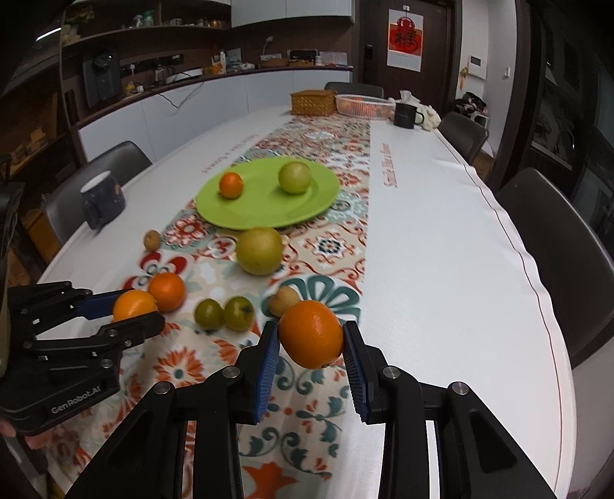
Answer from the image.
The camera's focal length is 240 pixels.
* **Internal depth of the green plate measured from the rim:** 0.7 inches
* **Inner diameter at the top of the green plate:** 7.9 inches
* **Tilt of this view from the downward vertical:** 47°
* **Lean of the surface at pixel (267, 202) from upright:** 89°
